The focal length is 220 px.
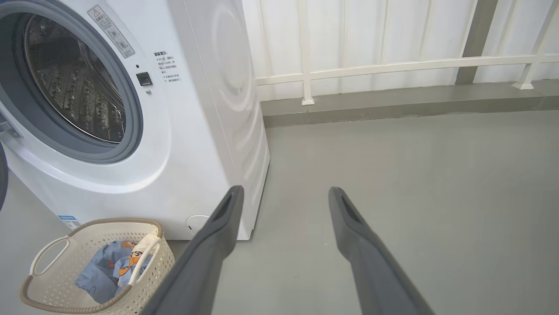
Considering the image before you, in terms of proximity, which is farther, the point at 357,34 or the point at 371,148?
the point at 357,34

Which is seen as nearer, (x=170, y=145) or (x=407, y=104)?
(x=170, y=145)

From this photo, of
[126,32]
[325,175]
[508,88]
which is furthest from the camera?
[508,88]

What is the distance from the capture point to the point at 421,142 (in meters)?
0.849

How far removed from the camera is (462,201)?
1.941ft

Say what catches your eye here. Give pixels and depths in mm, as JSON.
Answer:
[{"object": "white railing", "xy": [393, 65], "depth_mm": 1031}]

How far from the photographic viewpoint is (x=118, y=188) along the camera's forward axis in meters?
0.517

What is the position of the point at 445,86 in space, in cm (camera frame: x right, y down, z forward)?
(89.0, -36.9, 111.5)

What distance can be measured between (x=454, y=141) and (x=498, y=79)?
0.608 m

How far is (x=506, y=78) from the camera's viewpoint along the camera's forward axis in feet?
3.389

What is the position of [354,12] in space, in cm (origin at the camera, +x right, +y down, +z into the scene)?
(35.1, -65.7, 97.2)

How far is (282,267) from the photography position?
52.0 centimetres

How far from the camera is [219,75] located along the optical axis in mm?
436

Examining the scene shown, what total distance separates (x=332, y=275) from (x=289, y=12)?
3.552 feet

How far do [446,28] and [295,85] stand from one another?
739 millimetres

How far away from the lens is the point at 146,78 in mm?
361

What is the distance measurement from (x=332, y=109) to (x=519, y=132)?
73.8 cm

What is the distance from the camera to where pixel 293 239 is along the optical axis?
22.86 inches
